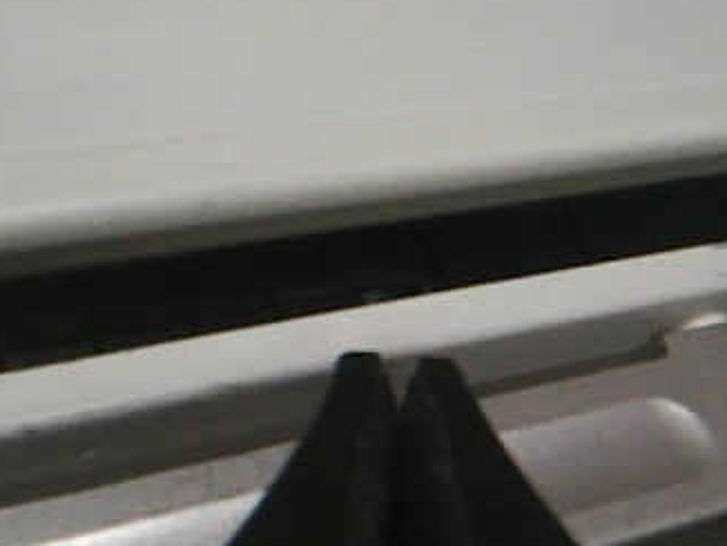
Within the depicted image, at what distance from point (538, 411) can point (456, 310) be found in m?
0.017

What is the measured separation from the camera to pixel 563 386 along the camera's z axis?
0.158 metres

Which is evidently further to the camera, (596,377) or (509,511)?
(596,377)

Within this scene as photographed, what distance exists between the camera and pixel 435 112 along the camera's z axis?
171mm

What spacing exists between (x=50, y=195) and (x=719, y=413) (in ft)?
0.317

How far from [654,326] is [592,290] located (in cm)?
1.3

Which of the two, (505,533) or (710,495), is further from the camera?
(710,495)

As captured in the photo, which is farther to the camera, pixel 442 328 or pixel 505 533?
pixel 442 328

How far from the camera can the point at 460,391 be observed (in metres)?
0.107

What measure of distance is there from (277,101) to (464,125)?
0.029 metres

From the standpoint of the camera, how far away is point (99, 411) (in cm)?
12.8

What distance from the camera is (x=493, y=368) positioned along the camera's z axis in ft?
0.511

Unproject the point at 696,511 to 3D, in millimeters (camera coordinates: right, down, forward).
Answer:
(43, 30, 146)

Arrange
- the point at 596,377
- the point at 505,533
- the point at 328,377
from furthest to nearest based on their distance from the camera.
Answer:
the point at 596,377 → the point at 328,377 → the point at 505,533

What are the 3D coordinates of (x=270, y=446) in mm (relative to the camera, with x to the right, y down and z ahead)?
(-11, 21, 140)

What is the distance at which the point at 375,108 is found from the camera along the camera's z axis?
170mm

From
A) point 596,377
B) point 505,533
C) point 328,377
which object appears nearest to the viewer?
point 505,533

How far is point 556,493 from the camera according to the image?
0.471 feet

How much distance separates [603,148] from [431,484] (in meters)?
0.093

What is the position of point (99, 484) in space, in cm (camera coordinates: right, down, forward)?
(-3.1, 2.5, 13.6)

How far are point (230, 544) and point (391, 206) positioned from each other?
0.082 m

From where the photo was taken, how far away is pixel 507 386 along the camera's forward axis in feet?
0.525

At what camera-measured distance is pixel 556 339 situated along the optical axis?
158mm
